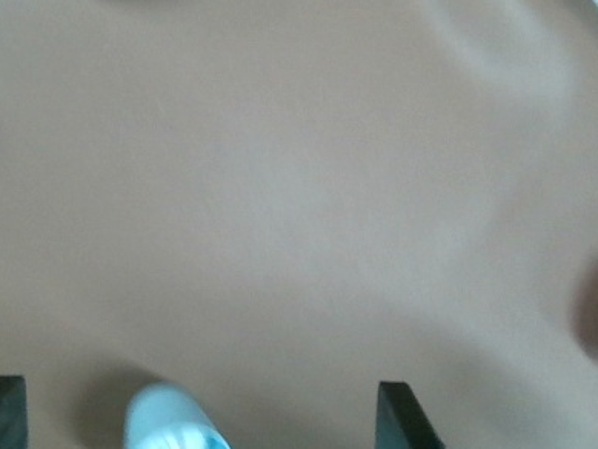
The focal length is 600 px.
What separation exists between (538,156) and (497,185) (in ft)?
0.166

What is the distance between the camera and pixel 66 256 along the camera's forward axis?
0.427 meters

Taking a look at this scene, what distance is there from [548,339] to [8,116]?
0.530 metres

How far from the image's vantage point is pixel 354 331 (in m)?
0.532

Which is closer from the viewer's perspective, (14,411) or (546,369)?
(14,411)

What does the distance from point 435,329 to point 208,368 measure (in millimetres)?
212

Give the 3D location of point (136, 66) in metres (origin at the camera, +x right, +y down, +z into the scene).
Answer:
(-0.118, -0.114, 0.417)

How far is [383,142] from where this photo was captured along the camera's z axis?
19.89 inches

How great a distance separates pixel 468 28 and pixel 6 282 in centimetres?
42.3

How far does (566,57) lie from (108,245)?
0.437m

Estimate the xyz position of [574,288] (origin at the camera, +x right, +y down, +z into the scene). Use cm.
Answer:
(26.7, 6.1, 61.4)

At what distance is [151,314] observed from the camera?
46.1cm

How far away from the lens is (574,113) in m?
0.572

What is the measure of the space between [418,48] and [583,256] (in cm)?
27.3

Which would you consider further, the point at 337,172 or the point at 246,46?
the point at 337,172

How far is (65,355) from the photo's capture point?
442 mm

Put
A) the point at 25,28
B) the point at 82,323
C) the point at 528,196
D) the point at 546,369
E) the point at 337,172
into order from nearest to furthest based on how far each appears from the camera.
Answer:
the point at 25,28
the point at 82,323
the point at 337,172
the point at 528,196
the point at 546,369

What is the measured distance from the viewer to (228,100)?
0.448 m

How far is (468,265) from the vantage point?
22.10 inches

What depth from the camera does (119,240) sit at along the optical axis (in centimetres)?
43.9

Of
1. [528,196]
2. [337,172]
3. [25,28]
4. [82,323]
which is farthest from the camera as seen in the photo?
[528,196]

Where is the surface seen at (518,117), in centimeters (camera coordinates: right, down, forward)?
(19.6, -9.7, 55.0)
